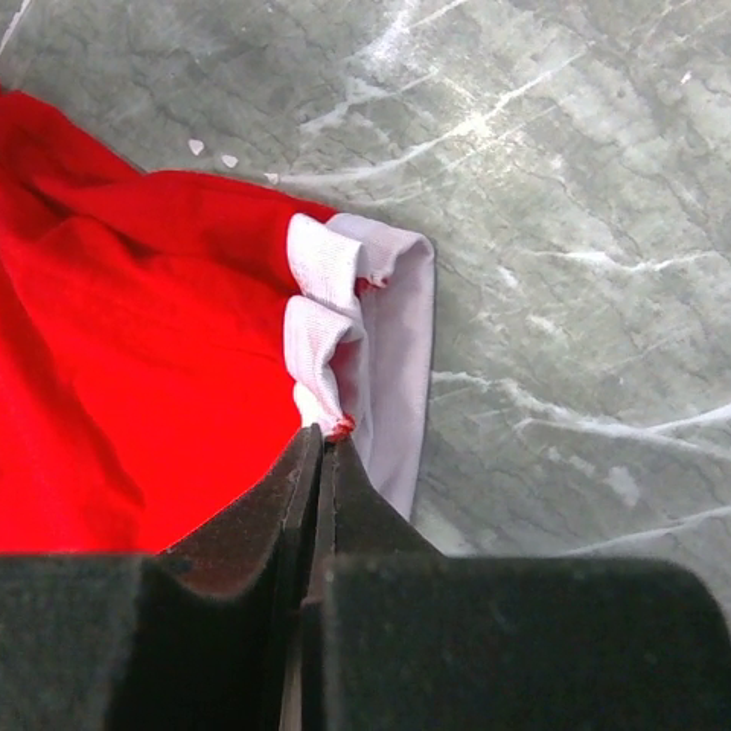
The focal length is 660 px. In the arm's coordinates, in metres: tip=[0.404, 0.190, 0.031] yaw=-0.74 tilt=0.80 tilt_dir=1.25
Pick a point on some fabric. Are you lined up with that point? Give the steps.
Fabric: at (110, 320)
Going straight down, the gripper lands at: (356, 425)
Error right in the image ≈ -0.068 m
Error up in the image ≈ 0.025 m
Image right, in the arm's axes = (cos(yaw), sin(yaw)) = (cos(-0.74), sin(-0.74)) = (0.738, -0.674)
Image up, in the arm's axes = (-sin(yaw), cos(yaw)) = (0.674, 0.738)
Move = error right × image right + error up × image up = -0.068 × (0.738, -0.674) + 0.025 × (0.674, 0.738) = (-0.033, 0.064) m
Target = tip + move = (0.404, 0.190) + (-0.033, 0.064) = (0.371, 0.254) m
Length of the move = √((-0.033)² + 0.064²) = 0.072 m
Lined up (within 0.02 m)? 0.072 ≥ 0.02, so no
